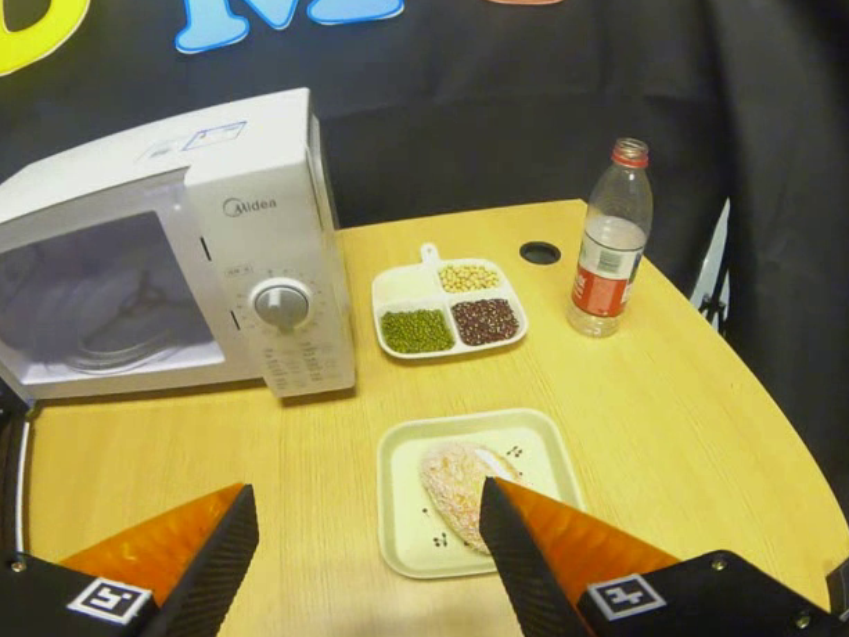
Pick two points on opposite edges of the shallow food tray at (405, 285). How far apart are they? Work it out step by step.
Real size ~ 16.2 cm
Opposite edges: (373, 306), (514, 292)
Size in the image = sqrt((514 - 373)**2 + (306 - 292)**2) = 142 px
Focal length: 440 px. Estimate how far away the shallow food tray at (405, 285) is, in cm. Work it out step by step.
Depth = focal length * real size / size in the image = 440 * 16.2 / 142 = 50.2 cm
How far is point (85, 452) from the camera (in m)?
0.37
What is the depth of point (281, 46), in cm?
52.7
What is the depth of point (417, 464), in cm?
34.5
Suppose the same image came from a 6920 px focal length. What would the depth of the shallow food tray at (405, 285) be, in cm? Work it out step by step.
Depth = focal length * real size / size in the image = 6920 * 16.2 / 142 = 789.5 cm
